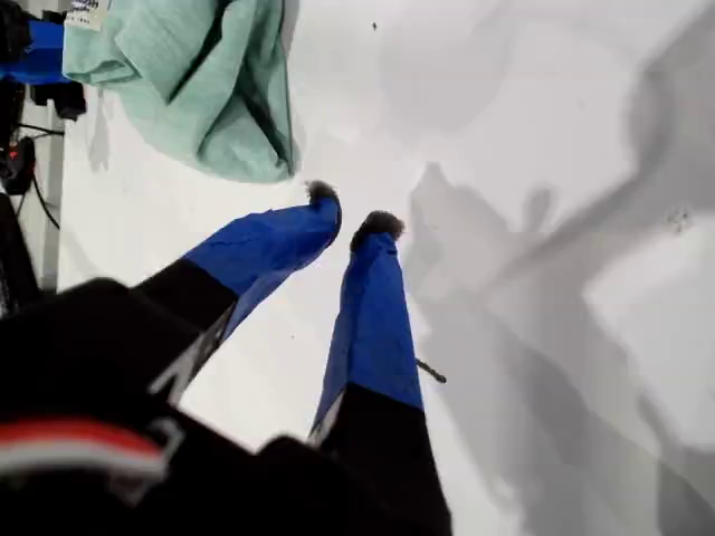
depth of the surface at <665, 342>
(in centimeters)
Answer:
The distance from the camera to the surface at <665, 342> is 14.1 cm.
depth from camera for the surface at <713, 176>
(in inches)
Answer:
The camera is separated from the surface at <713, 176> by 5.2 in.
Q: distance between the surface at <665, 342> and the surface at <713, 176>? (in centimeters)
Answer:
The direct distance between the surface at <665, 342> and the surface at <713, 176> works out to 4.2 cm.
